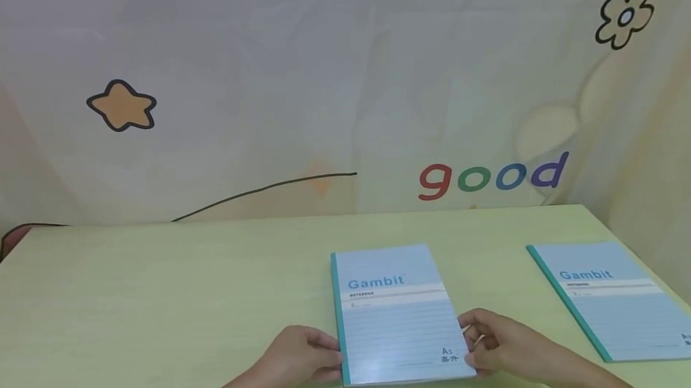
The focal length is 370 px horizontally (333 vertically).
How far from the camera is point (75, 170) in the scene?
565mm

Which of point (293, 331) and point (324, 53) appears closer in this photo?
point (293, 331)

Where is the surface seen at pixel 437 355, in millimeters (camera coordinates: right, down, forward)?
(104, 203, 422)

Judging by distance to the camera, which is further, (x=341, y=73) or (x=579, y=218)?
(x=579, y=218)

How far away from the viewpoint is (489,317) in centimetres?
41.8

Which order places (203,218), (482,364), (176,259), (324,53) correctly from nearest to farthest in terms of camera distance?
(482,364)
(324,53)
(176,259)
(203,218)

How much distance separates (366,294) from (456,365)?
0.458 feet

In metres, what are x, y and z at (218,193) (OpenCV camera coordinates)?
(-0.219, 0.000, 0.630)

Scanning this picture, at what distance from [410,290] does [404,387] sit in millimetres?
126

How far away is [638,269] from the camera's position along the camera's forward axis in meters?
0.58

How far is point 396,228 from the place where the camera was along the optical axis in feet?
2.17

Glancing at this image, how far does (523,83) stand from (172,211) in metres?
0.62

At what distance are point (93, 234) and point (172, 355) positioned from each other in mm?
325

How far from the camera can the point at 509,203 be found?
2.292 ft

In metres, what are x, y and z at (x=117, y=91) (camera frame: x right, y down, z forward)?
(-0.308, -0.154, 0.490)

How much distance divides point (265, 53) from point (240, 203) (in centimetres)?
28.2

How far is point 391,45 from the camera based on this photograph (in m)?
0.53

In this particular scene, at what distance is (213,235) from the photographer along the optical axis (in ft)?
2.04

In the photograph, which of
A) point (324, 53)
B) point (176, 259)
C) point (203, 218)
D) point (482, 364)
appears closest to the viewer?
point (482, 364)

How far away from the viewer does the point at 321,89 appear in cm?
54.7

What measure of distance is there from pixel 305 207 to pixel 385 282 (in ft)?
0.74

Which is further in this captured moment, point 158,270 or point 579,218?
point 579,218

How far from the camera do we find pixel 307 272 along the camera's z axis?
574 millimetres
